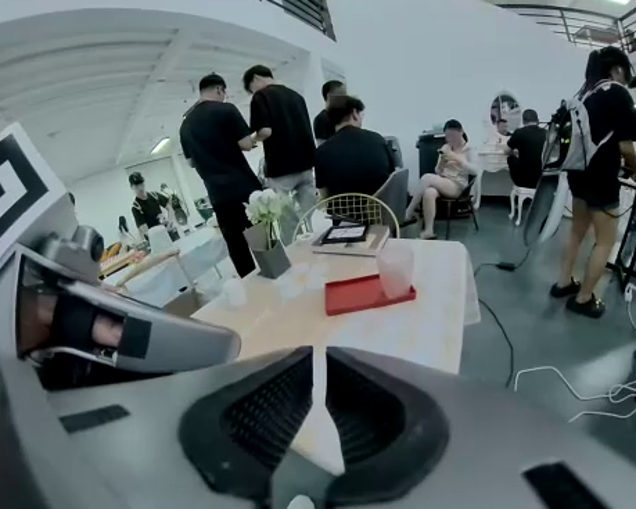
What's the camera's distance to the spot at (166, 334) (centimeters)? about 8.9 cm
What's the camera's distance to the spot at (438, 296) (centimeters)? about 40.8 cm
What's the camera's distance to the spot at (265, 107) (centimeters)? about 115.1 cm
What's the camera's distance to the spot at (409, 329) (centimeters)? about 35.8 cm
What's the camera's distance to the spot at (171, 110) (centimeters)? about 269.0 cm
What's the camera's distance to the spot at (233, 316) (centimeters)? about 50.5 cm
